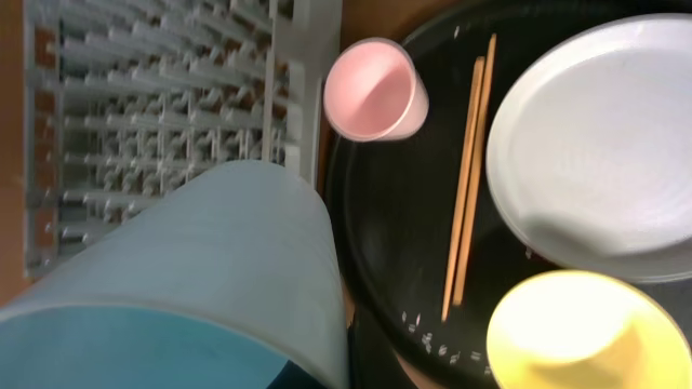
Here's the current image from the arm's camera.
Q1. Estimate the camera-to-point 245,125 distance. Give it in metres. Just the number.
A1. 0.43

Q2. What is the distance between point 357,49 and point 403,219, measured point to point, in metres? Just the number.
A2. 0.17

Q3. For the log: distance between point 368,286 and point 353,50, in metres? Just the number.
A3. 0.23

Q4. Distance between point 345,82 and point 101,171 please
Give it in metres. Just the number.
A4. 0.49

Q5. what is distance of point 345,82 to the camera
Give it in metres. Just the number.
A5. 0.29

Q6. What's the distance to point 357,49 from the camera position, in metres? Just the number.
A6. 0.28

